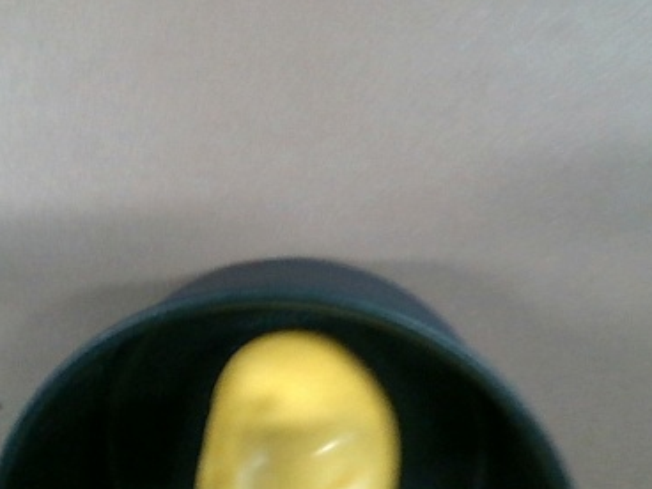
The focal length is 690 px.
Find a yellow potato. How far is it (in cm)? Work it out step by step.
Position in the image: (298, 468)
Endpoints: (200, 451), (395, 488)
Apparent size = sqrt((395 - 200)^2 + (488 - 451)^2) = 198 px
Real size: about 6.8 cm
Depth = focal length * real size / apparent size = 690 * 6.8 / 198 = 23.7 cm
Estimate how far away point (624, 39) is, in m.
0.241
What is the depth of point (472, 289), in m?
0.258
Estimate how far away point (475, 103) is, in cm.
24.8
